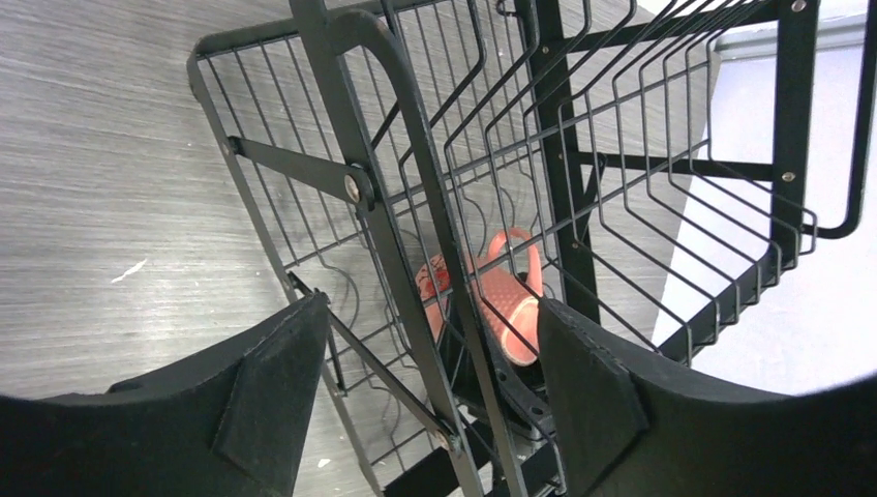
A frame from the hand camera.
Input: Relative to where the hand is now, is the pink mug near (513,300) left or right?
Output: Right
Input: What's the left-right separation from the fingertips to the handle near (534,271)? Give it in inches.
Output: 3.2 inches to the right
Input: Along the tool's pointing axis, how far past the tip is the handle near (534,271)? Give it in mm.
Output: 143 millimeters
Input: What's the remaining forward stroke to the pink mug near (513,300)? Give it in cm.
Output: 9.6 centimeters
